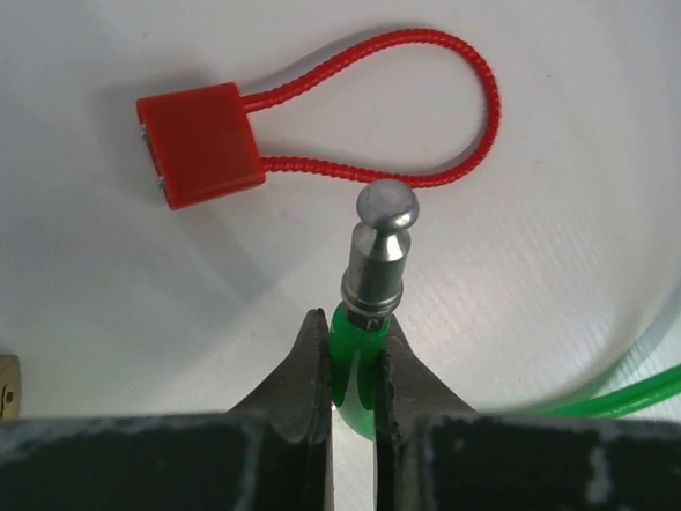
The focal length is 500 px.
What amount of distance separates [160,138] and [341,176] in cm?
6.2

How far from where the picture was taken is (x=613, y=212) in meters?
0.240

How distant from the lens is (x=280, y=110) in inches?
7.03

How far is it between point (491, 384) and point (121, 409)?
0.150 meters

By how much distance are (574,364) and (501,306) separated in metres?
0.055

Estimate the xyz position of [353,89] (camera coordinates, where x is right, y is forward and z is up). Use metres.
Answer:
(0.005, 0.188, 0.063)

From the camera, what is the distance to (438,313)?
0.679 feet

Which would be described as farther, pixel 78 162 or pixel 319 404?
pixel 78 162

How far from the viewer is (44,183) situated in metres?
0.155

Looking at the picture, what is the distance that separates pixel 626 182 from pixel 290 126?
17.3cm

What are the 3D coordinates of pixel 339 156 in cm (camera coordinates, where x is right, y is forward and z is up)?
(0.0, 18.8, 3.7)

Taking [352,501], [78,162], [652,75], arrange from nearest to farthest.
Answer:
[352,501] → [78,162] → [652,75]

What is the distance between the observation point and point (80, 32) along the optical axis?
0.511ft

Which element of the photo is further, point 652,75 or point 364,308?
point 652,75

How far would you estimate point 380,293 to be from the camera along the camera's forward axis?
3.45 inches

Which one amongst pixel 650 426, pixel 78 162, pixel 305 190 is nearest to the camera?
pixel 650 426

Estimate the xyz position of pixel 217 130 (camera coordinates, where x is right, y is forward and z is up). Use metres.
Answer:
(-0.038, 0.156, 0.039)

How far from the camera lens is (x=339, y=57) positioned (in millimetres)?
180

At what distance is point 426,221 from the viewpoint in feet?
0.664

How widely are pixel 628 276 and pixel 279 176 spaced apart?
186mm

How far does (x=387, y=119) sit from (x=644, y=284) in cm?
16.6

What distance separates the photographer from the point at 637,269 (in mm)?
248

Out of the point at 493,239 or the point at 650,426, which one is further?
the point at 493,239
